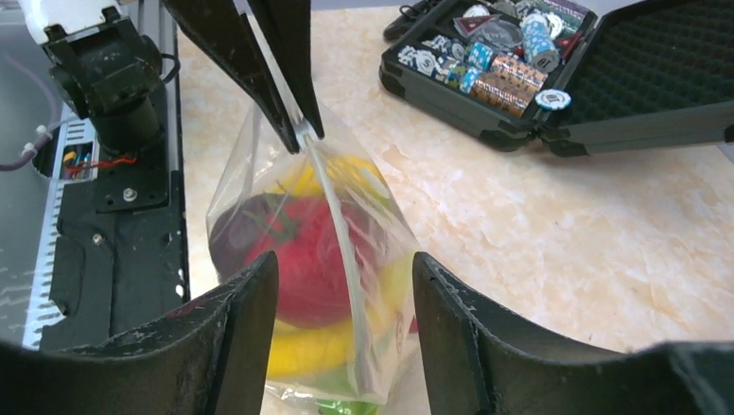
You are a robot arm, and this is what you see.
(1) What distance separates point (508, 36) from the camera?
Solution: about 0.557 meters
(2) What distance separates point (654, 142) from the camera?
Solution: about 0.403 meters
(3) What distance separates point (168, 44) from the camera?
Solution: about 0.567 meters
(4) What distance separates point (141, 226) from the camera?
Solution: about 0.405 meters
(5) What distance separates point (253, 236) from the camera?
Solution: about 0.233 meters
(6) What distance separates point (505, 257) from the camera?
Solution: about 0.437 meters
